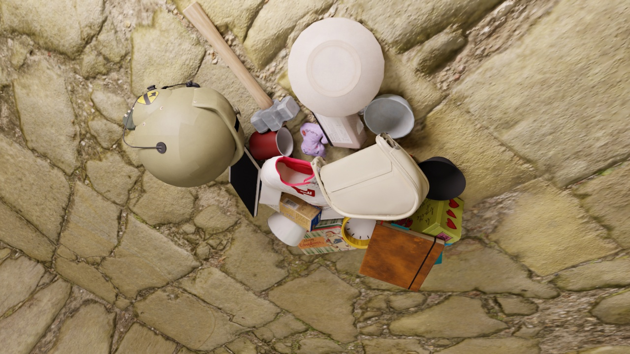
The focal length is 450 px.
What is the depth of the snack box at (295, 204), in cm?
123.4
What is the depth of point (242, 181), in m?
1.207
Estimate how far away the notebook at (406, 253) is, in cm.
111.0
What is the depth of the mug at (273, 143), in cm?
112.2
